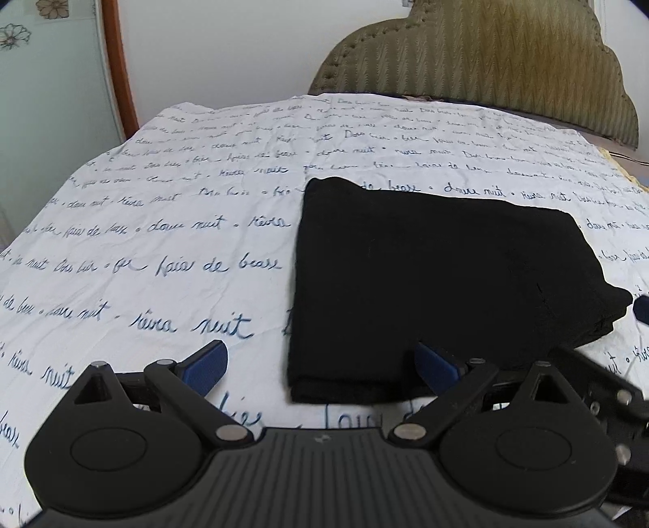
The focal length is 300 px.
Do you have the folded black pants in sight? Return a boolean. true
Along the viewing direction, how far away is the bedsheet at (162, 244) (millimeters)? 275
